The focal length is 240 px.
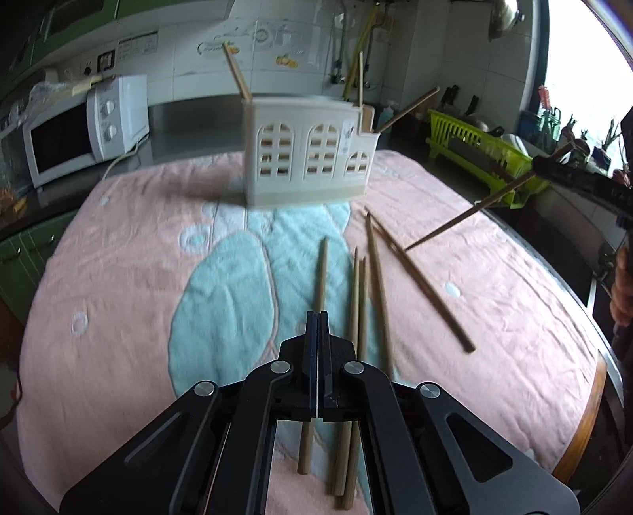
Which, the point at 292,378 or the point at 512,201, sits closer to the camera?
the point at 292,378

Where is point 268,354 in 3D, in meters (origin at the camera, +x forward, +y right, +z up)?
(0.173, -0.039, -0.074)

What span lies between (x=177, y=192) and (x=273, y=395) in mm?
368

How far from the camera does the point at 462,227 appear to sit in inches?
14.34

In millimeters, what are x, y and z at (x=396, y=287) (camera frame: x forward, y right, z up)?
(242, 80, -32)

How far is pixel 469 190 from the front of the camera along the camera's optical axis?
588 millimetres

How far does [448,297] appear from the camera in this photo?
24.0 cm

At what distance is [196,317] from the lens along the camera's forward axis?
0.603ft

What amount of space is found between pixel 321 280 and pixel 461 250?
0.716ft

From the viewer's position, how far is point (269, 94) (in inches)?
33.94

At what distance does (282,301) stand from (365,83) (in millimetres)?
1152

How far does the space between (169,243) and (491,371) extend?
36.9cm

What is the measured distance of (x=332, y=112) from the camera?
10.30 inches

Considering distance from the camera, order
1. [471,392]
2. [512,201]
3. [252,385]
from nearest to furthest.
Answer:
[252,385], [471,392], [512,201]

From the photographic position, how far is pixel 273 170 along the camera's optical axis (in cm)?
29.1

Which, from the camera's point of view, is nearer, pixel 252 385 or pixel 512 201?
pixel 252 385

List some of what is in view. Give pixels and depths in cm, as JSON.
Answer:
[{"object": "loose chopsticks", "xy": [363, 294], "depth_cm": 22.6}]

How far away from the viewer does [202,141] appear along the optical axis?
597 mm
